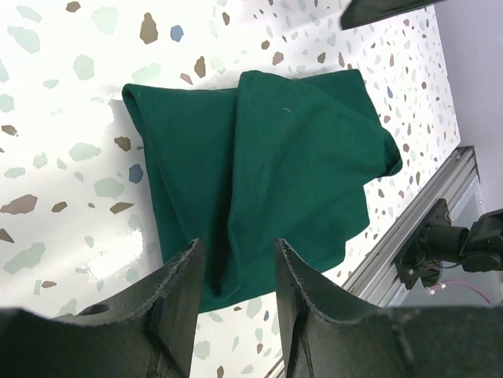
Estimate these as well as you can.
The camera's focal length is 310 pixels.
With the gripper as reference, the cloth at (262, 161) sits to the right.
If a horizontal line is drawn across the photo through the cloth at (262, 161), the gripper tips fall below it.
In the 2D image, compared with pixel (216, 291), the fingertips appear higher.
